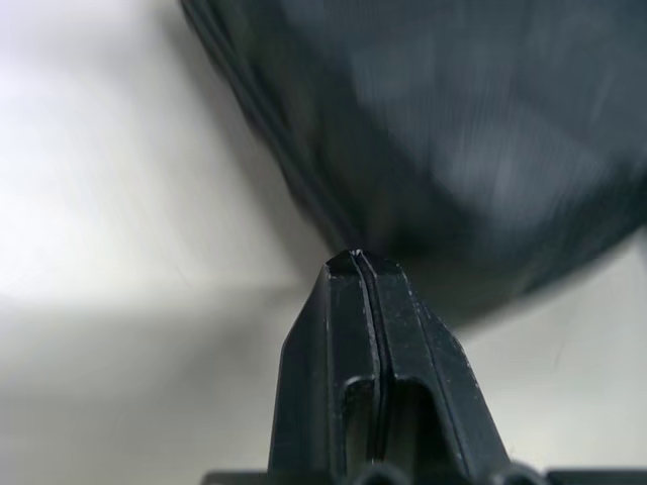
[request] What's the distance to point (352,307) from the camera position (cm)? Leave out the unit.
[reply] 6.8
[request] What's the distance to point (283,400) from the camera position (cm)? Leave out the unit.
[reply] 5.7
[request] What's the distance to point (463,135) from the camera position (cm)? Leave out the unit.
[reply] 9.3
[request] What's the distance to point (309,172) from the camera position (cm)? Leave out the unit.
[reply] 11.5
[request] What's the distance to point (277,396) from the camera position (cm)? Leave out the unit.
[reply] 5.8
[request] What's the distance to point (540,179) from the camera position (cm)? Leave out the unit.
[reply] 9.2
